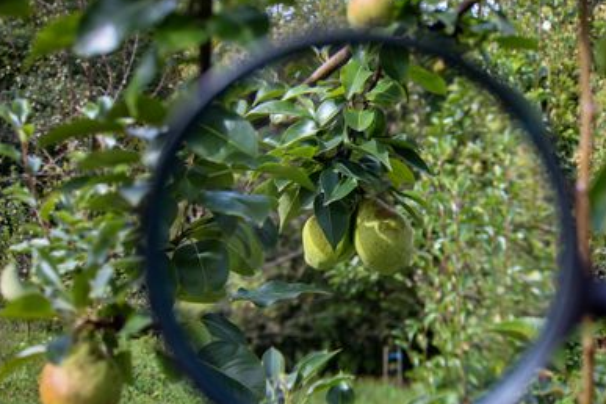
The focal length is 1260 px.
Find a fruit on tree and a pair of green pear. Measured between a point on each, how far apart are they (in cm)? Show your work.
Fruit on tree: pixel (82, 390), depth ≈ 106.9 cm
Pair of green pear: pixel (367, 241), depth ≈ 147.6 cm
Gap in the image plane ≈ 25.9 cm
Depth gap = 147.6 − 106.9 = 40.7 cm
Total distance = √(gap in the image plane² + depth gap²) = √(25.9² + 40.7²) = 48.2 cm
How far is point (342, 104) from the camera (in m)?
1.453
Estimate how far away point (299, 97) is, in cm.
147.9
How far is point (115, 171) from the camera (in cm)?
110.6
